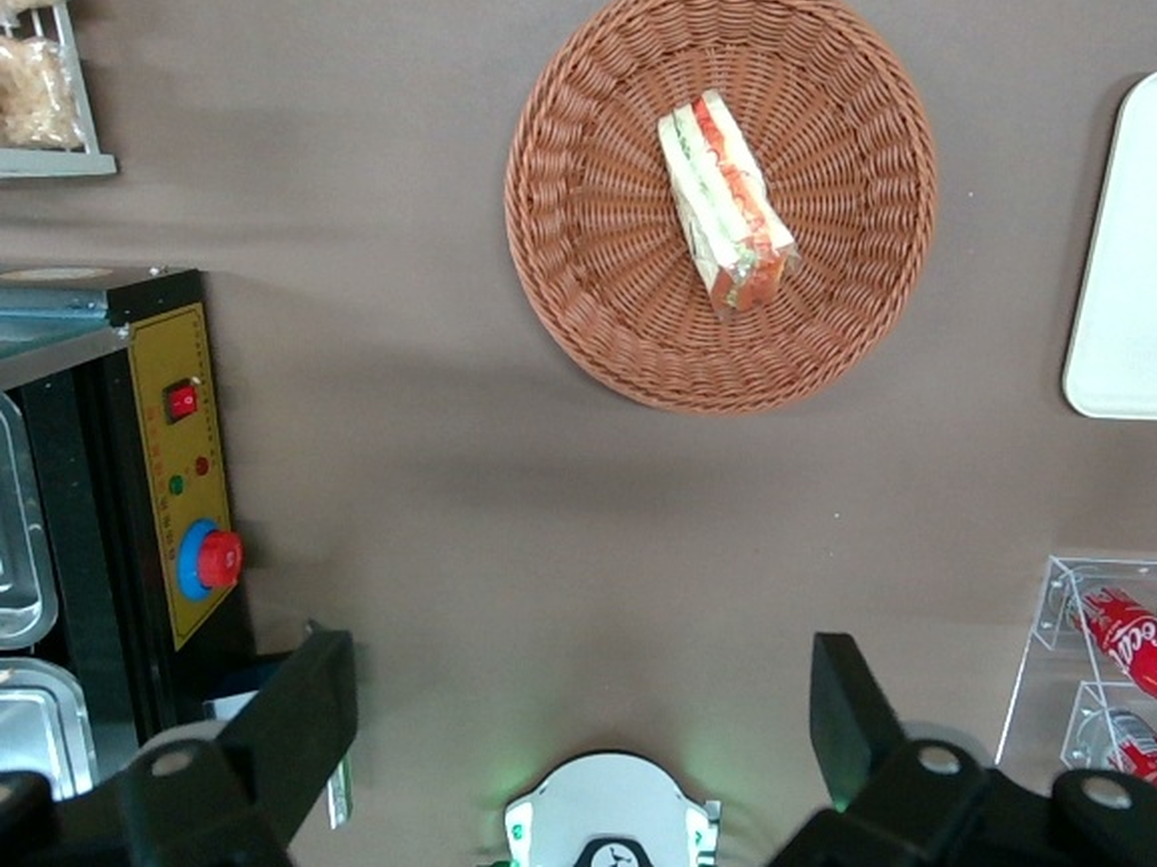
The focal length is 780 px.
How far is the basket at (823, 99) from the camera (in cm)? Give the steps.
Actual size: about 29.1 cm
Edge pixels: (506, 191), (935, 191)
Size in pixels = 935 - 506 = 429 px
Depth = focal length * actual size / size in pixels = 780 * 29.1 / 429 = 52.9 cm
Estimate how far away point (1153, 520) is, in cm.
67.2
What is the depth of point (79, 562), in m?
0.46
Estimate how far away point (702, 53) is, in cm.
53.5
